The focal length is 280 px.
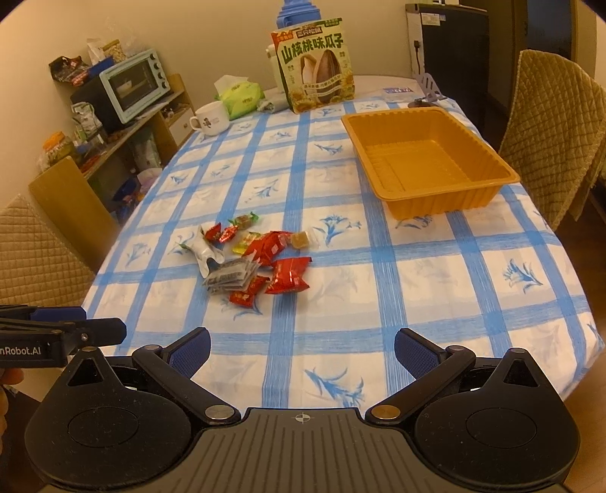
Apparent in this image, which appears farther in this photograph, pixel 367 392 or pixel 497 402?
pixel 367 392

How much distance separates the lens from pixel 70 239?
0.987m

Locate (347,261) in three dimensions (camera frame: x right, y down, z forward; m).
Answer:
(0.057, -0.001, 0.354)

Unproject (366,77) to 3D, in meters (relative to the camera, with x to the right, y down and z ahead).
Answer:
(0.235, -0.672, 0.856)

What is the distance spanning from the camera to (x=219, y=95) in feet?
2.497

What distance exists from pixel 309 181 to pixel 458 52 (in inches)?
37.53

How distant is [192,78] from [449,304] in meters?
1.654

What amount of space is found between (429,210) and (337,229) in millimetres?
133

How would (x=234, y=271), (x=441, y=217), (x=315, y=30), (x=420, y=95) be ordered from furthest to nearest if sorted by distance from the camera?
(x=420, y=95) → (x=315, y=30) → (x=441, y=217) → (x=234, y=271)

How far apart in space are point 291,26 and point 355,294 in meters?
0.647

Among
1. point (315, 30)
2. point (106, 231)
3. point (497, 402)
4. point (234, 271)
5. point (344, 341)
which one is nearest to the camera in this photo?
point (497, 402)

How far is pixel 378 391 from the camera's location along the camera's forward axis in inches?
9.71

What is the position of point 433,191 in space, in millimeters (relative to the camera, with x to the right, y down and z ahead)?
(157, -85, 308)

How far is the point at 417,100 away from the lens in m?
0.623

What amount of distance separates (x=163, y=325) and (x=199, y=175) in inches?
14.86

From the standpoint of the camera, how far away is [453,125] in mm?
428

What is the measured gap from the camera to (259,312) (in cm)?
33.3

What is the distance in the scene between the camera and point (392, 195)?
317 millimetres

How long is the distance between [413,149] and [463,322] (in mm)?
363

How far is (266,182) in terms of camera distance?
508 mm

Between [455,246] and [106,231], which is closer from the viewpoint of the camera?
[455,246]

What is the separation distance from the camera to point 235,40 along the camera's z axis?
1.088m

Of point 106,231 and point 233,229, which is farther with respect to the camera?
point 106,231
